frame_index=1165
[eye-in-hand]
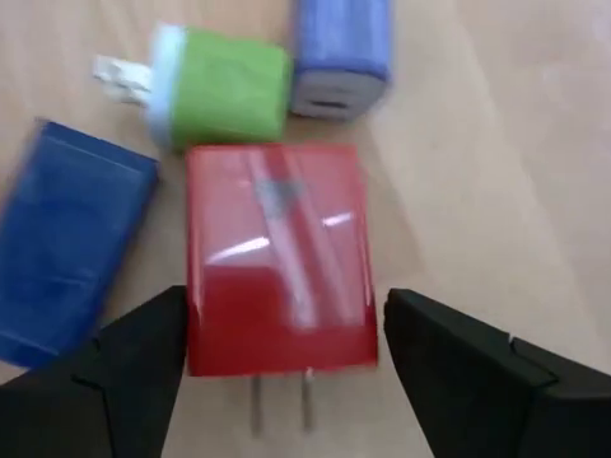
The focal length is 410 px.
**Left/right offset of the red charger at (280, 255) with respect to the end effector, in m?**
0.003 m left

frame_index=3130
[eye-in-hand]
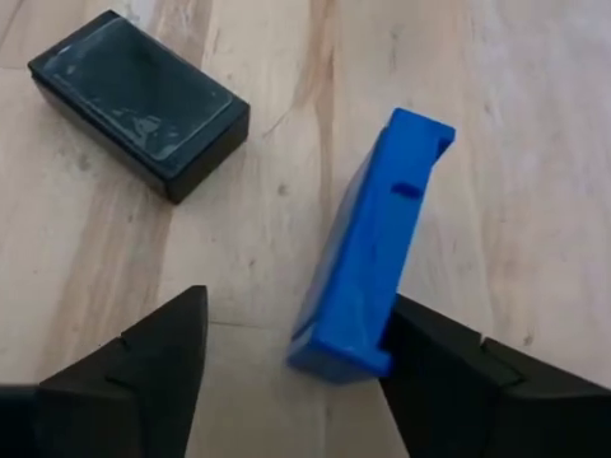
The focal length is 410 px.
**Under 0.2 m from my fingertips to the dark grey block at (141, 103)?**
Yep

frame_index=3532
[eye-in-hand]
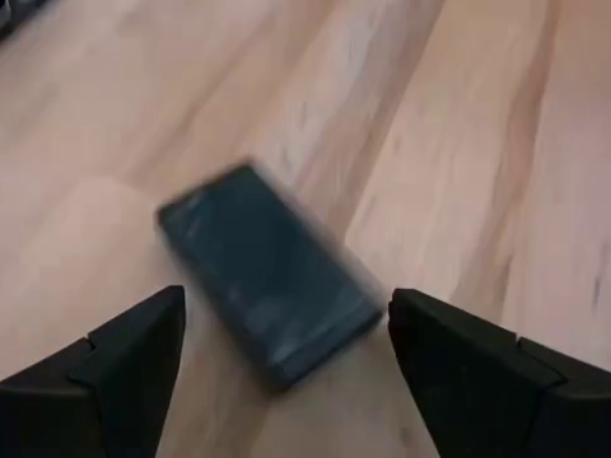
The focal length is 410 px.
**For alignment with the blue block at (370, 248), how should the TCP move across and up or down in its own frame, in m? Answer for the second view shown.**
0.013 m right and 0.025 m up

